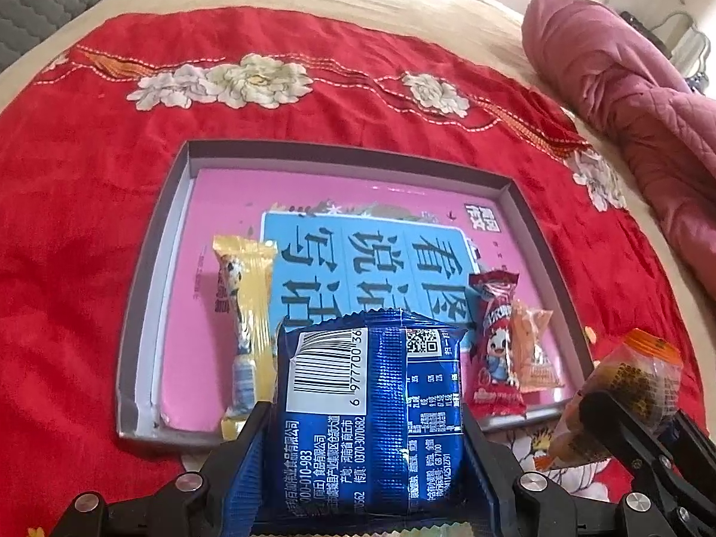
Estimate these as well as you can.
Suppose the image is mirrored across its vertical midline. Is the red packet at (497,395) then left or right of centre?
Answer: left
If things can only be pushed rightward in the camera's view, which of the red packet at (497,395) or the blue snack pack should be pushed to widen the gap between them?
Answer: the red packet
